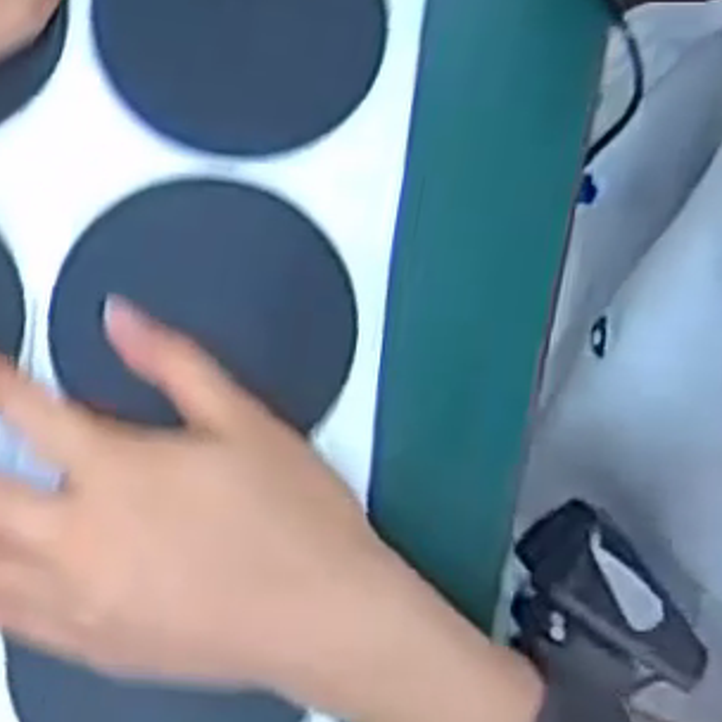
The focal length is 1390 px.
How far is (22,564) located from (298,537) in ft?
0.265

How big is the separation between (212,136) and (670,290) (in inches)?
5.86

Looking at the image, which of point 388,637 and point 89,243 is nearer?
point 388,637

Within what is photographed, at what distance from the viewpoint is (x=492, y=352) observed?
558 millimetres

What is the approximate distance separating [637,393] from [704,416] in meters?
0.037

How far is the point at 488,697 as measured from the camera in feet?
1.323

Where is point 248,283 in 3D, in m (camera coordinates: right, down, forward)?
(-0.035, -0.024, 0.437)

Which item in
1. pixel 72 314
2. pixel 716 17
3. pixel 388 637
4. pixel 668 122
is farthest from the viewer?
pixel 716 17

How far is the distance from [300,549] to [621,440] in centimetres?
13.7

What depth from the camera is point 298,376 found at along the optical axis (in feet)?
1.437

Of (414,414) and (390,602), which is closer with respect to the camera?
(390,602)

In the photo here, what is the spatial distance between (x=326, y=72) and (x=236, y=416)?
0.115m

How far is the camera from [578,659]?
16.90 inches

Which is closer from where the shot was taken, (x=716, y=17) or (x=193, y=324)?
(x=193, y=324)

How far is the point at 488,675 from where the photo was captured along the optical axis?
404 mm

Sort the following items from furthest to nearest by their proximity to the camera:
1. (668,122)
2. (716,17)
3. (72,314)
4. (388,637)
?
(716,17) > (668,122) > (72,314) > (388,637)

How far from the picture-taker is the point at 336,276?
43.8 cm

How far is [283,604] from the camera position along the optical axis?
38.7 cm

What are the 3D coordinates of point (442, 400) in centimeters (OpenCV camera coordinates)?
(3.2, 1.5, 55.3)

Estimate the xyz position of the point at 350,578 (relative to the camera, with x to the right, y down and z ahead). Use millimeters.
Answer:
(-3, 60, 393)

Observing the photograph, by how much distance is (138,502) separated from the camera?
0.398 meters

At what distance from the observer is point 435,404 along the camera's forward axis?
0.552 metres

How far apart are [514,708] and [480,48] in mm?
254
